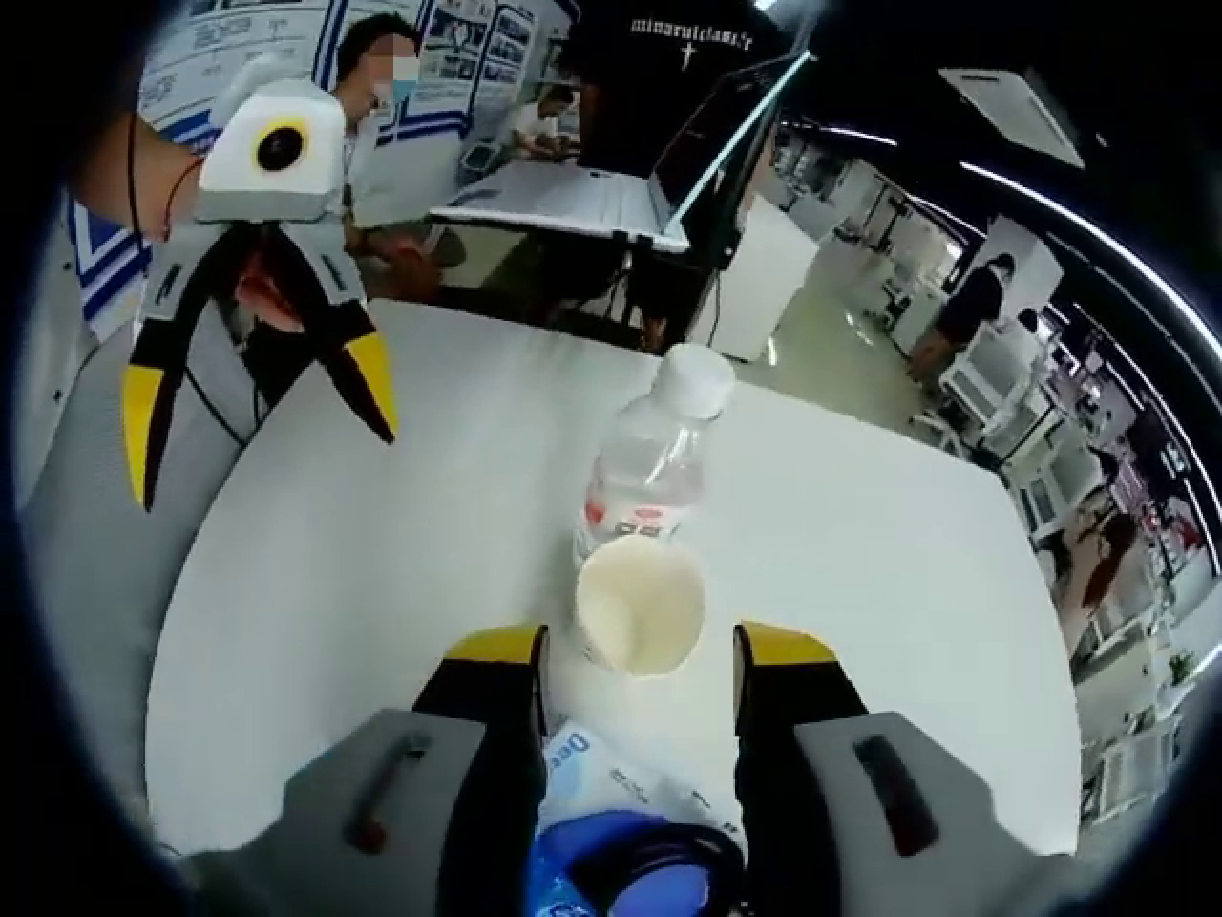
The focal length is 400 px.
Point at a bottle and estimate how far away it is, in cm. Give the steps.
Position in the image: (646, 482)
Endpoints: (604, 445), (703, 473)
Apparent span = √((703 − 604)² + (473 − 445)²) = 103 px
Actual span ≈ 5.0 cm
Depth = focal length × actual span ÷ apparent span = 400 × 5.0 ÷ 103 = 19.4 cm
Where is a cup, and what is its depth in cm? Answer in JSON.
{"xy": [638, 583], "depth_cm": 19.7}
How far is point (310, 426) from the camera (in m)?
0.272
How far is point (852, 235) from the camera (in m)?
4.068
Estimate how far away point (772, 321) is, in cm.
187.1
